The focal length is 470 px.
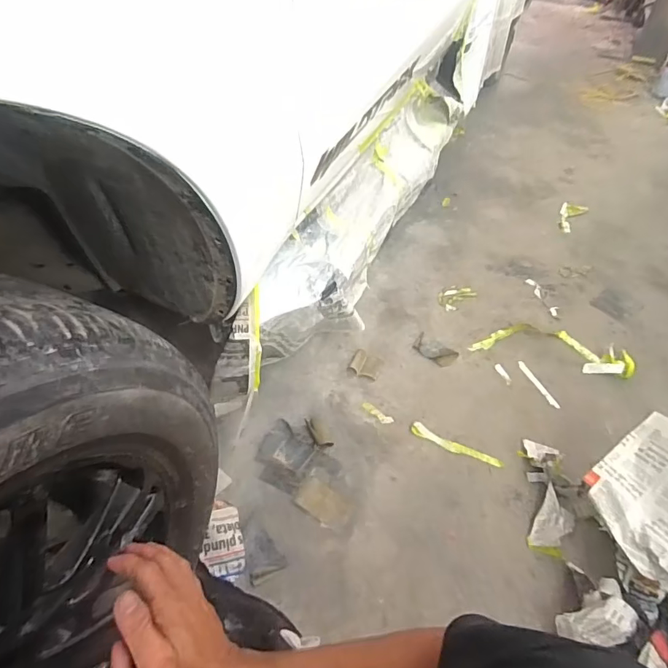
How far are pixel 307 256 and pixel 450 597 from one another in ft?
2.256

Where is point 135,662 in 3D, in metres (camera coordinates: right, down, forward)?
(-0.156, 0.259, 0.368)

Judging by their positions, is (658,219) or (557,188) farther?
(557,188)

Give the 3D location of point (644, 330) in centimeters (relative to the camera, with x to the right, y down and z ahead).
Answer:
(91.9, -1.0, 138.8)

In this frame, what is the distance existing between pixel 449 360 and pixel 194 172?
81.9 centimetres

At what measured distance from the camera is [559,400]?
3.867 ft

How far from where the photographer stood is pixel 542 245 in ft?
5.427

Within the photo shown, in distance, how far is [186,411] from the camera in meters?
0.560

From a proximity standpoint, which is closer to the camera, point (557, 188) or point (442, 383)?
point (442, 383)

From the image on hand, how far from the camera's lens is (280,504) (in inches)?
36.91

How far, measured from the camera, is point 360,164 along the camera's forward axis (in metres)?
1.102

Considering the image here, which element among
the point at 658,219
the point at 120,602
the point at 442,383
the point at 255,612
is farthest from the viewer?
the point at 658,219

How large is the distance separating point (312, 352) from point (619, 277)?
1211 mm

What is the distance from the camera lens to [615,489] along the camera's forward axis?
0.811 meters

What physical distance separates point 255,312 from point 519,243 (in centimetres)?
121.5

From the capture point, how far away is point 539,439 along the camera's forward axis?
1087 millimetres

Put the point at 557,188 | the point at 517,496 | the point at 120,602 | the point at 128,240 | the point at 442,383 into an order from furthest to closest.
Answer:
the point at 557,188 → the point at 442,383 → the point at 517,496 → the point at 128,240 → the point at 120,602

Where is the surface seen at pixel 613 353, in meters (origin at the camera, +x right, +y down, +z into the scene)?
(0.760, 0.054, 1.274)

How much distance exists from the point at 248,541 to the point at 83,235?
620 millimetres

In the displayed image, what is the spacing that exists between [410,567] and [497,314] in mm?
800

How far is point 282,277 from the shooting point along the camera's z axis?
90.7 cm

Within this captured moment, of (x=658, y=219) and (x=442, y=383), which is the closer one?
(x=442, y=383)

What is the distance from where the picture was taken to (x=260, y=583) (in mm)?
853
